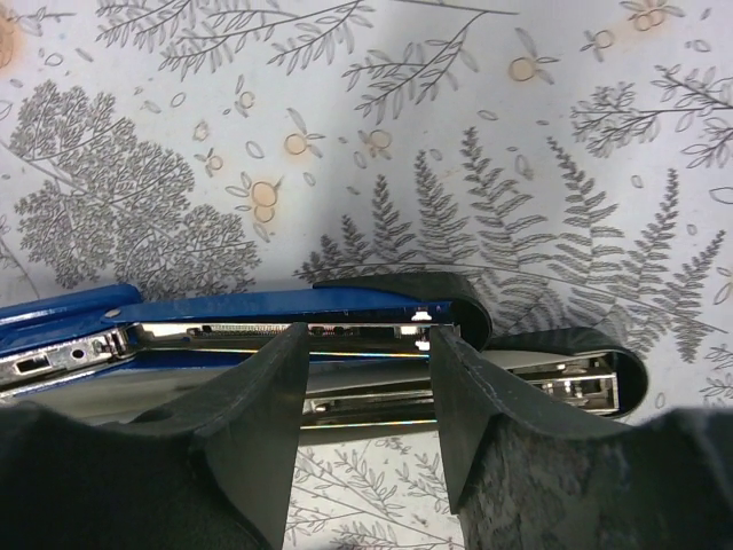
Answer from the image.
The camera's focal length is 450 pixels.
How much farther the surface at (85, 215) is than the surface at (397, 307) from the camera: 1.8 in.
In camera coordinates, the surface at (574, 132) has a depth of 6.2 in.
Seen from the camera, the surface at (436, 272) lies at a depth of 7.0 in.
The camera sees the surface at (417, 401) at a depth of 6.4 in.
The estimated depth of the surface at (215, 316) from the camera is 6.5 in.
